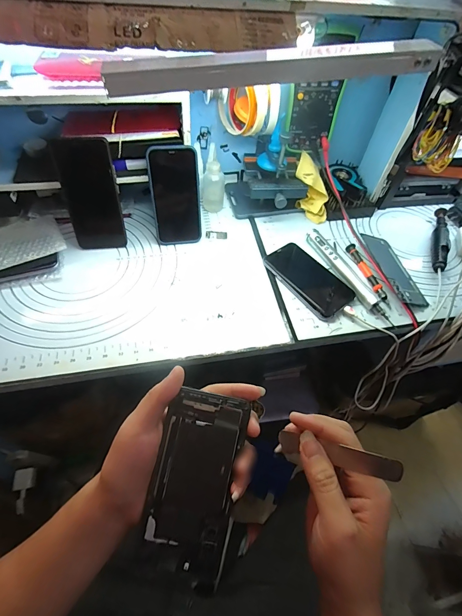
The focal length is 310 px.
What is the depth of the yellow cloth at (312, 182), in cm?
58.1
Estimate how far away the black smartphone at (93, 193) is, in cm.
47.6
